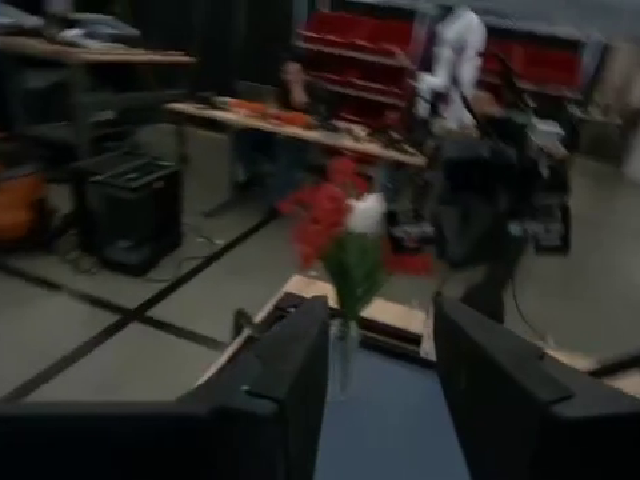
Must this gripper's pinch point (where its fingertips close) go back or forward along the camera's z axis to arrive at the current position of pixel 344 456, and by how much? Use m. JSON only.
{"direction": "forward", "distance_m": 0.489}

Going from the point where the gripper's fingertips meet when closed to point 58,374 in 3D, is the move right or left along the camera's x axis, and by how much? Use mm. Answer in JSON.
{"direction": "left", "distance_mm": 1076}

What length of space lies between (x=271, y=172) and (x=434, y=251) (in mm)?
3486

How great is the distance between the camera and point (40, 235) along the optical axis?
2703 mm

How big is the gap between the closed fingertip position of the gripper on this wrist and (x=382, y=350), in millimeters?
739

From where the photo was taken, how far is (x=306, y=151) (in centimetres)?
364.1

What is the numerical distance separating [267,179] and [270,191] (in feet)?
0.366

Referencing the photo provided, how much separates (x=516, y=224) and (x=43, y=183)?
117.07 inches

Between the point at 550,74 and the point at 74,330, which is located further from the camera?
the point at 550,74

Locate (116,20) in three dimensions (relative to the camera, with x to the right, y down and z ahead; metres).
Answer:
(-1.901, -2.059, 4.165)

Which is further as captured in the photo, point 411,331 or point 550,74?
point 550,74

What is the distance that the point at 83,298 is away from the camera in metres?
2.294

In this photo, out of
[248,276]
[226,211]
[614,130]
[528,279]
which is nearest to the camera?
[248,276]

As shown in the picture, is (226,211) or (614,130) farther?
(614,130)

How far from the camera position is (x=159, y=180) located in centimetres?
254.8

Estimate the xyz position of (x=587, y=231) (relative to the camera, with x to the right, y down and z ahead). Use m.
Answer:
(2.730, -0.088, 4.209)

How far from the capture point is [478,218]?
1.367 feet

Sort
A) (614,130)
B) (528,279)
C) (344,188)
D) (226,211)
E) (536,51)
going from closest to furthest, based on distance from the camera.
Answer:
(344,188), (528,279), (226,211), (536,51), (614,130)

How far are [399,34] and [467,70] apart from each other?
76.62 inches

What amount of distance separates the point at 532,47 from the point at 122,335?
442.2 cm

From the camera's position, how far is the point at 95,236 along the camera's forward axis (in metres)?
2.597

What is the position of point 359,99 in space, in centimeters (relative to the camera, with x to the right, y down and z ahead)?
(37.2, -131.0, 401.4)

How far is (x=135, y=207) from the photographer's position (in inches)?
96.38

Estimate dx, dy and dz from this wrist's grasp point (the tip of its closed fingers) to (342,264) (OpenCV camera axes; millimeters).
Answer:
(14, 14, 481)

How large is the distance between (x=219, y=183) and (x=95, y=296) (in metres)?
2.052

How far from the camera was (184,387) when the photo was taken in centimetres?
181.0

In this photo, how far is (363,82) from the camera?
414.1cm
